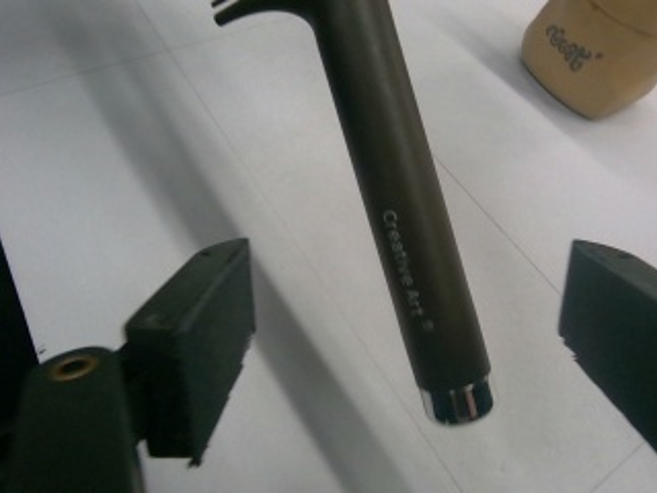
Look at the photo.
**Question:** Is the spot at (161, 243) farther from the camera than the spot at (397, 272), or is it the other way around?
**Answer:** the spot at (161, 243)

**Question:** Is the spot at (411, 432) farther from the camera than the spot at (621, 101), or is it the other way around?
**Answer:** the spot at (621, 101)

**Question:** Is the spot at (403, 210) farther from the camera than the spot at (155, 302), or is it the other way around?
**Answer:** the spot at (403, 210)

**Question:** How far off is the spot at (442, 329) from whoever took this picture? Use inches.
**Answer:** 3.9 inches

